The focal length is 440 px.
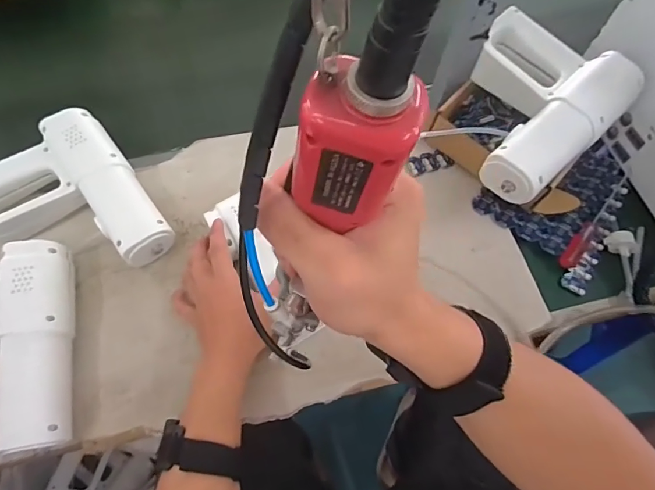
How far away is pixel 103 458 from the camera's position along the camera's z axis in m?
0.870

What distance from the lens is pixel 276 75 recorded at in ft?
0.478

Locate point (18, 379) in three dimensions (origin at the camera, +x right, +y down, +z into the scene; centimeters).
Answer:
(-30.1, 13.1, 39.8)

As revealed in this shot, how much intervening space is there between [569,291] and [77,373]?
56.5 cm

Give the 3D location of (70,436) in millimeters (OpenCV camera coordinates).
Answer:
(-255, 190, 407)

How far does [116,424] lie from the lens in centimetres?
43.1

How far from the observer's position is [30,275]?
426 millimetres

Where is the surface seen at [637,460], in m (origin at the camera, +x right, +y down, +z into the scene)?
(0.188, 0.132, 0.282)

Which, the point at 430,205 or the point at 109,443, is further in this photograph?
the point at 430,205

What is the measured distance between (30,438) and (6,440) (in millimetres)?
22

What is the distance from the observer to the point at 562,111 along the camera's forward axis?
502mm

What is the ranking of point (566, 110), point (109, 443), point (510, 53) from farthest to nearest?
point (510, 53) > point (566, 110) > point (109, 443)

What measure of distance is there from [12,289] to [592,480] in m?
0.517

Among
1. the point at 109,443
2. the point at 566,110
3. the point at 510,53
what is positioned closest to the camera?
the point at 109,443

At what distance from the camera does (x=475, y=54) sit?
21.94 inches

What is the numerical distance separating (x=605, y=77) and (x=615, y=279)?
0.753ft

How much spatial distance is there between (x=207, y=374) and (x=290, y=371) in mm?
103

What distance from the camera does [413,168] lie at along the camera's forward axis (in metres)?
0.583

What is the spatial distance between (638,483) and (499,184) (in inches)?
11.86

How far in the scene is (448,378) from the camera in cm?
25.0

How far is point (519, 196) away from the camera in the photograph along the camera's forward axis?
486mm

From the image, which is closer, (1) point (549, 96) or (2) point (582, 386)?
(2) point (582, 386)
